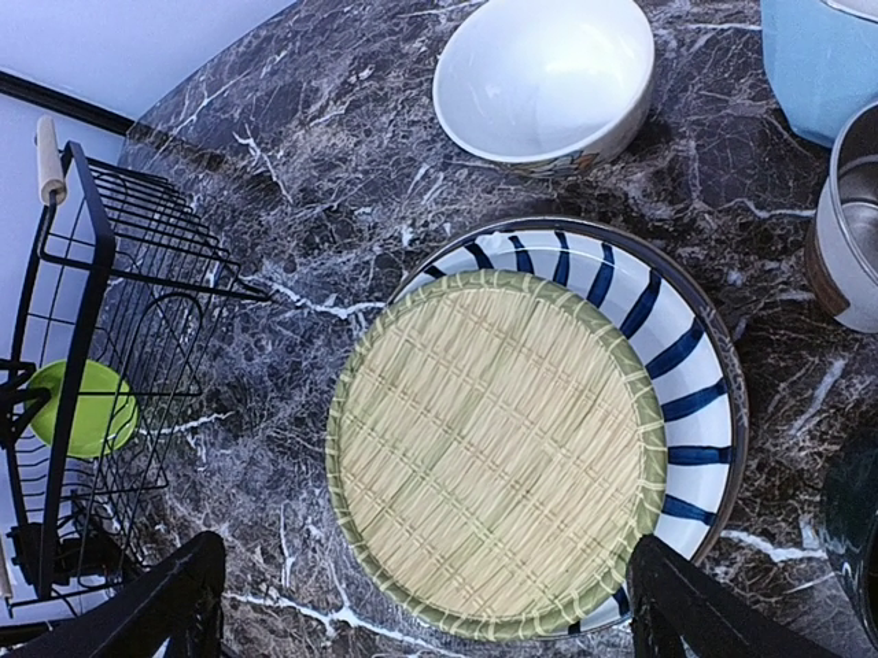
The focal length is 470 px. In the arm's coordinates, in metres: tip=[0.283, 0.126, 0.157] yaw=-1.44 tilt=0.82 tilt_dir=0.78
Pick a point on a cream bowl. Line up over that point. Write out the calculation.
Cream bowl: pixel (543, 81)
Spot straight below the gripper: (572, 488)
Error right in the image ~ -0.003 m
Error up in the image ~ 0.219 m
Image right, in the arm's axes = (cos(yaw), sin(yaw)) = (cos(-1.44), sin(-1.44)) = (0.130, -0.991)
Image up, in the arm's axes = (-sin(yaw), cos(yaw)) = (0.991, 0.130)
Move = error right * image right + error up * image up = -0.003 * (0.130, -0.991) + 0.219 * (0.991, 0.130) = (0.217, 0.031) m
Target = tip + move = (0.283, 0.126) + (0.217, 0.031) = (0.500, 0.157) m
Length of the move = sqrt(0.217**2 + 0.031**2) = 0.219 m
Lined up already (within 0.02 m)? 0.219 >= 0.02, so no
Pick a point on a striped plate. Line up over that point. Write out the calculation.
Striped plate: pixel (672, 325)
Spot straight below the gripper: (572, 488)
Error right in the image ~ 0.045 m
Error up in the image ~ 0.069 m
Image right, in the arm's axes = (cos(yaw), sin(yaw)) = (cos(-1.44), sin(-1.44)) = (0.130, -0.991)
Image up, in the arm's axes = (-sin(yaw), cos(yaw)) = (0.991, 0.130)
Move = error right * image right + error up * image up = 0.045 * (0.130, -0.991) + 0.069 * (0.991, 0.130) = (0.074, -0.036) m
Target = tip + move = (0.283, 0.126) + (0.074, -0.036) = (0.357, 0.090) m
Length of the move = sqrt(0.074**2 + (-0.036)**2) = 0.082 m
Lined up already (within 0.02 m)? 0.082 >= 0.02, so no
